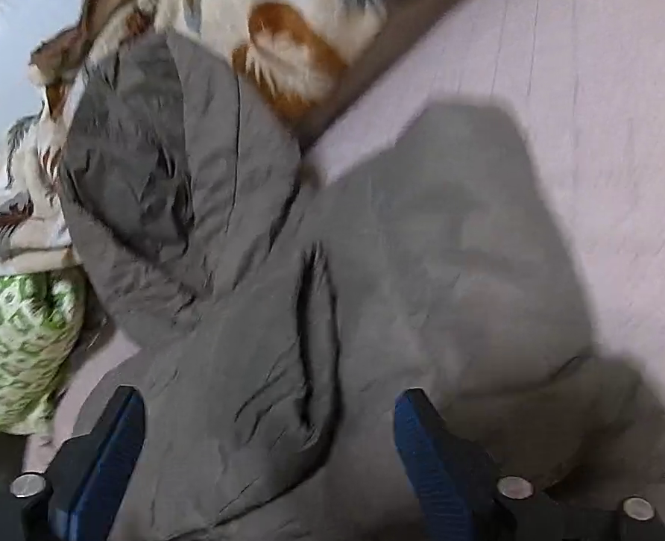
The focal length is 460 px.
Depth to the spot at pixel (74, 136), please. I need it in cm. Leave out the unit.
Answer:
40.4
I need the actual distance from the spot at pixel (103, 109) to the spot at pixel (74, 136), not the on-screen one. I need it in cm. Leave out the unit.
Answer:
4.3
How much larger is the depth of the spot at pixel (92, 30) than that of the spot at pixel (574, 368) in cm? Leave out the unit.
Answer:
34.5
What is the Euclidean distance between the spot at pixel (574, 368) and the spot at pixel (19, 259) in cm? Leave out the unit.
Answer:
64.8
Which one's further back, the spot at pixel (103, 109) or the spot at pixel (19, 259)?
Answer:
spot at pixel (19, 259)
Is it the spot at pixel (412, 263) or the spot at pixel (80, 122) that's closer to the camera?
Answer:
spot at pixel (412, 263)
Distance from the spot at pixel (412, 263) to the spot at pixel (80, 122) in cm? Leave out the unit.
Answer:
38.6
